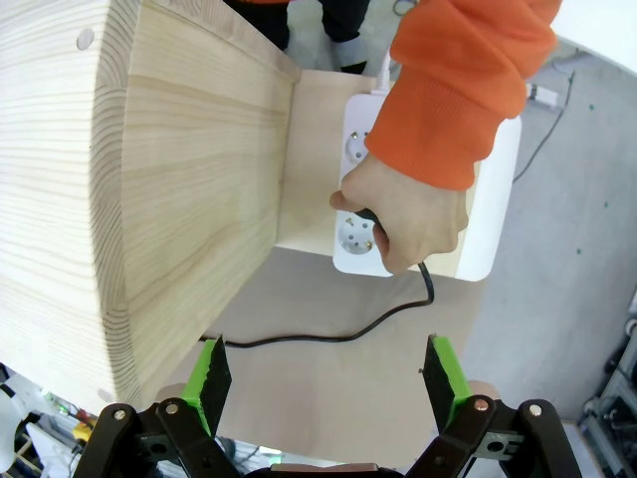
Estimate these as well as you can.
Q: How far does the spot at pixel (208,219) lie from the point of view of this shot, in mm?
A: 208 mm
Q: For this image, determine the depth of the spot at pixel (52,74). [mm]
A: 91 mm
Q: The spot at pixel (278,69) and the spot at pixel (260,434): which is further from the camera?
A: the spot at pixel (260,434)
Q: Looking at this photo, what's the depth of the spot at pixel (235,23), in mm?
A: 179 mm
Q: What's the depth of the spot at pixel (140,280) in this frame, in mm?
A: 143 mm
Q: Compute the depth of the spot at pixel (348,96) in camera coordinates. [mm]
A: 353 mm
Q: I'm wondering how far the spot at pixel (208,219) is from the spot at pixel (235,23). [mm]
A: 119 mm
